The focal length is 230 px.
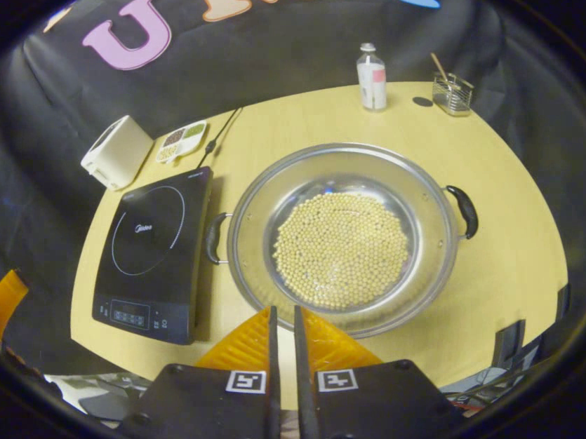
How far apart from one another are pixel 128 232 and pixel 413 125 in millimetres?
648

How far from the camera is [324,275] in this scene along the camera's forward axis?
29.1 cm

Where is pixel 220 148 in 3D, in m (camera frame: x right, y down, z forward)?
(-0.177, -0.198, 0.506)

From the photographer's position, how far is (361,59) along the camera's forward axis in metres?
0.34

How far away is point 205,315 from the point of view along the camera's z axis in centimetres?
29.9

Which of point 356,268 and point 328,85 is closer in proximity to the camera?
point 356,268

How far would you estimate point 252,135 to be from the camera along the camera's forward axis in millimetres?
501

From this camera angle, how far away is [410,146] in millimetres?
375

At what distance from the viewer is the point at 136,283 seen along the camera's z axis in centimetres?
29.7

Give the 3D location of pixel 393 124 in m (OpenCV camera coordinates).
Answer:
(0.222, -0.233, 0.418)

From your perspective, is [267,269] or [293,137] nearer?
[267,269]

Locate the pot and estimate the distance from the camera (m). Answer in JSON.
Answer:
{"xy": [342, 238], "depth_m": 0.311}

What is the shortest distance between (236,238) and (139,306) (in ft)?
0.72

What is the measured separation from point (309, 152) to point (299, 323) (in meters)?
0.26

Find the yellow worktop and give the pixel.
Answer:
[504, 266]

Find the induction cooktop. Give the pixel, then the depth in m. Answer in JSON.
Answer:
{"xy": [150, 256], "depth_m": 0.317}

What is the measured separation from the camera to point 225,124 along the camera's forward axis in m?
0.54

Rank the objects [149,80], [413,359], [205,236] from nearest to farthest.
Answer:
[413,359]
[205,236]
[149,80]

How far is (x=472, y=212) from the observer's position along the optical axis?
22.8 centimetres

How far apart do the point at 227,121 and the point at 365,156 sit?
45.8 centimetres
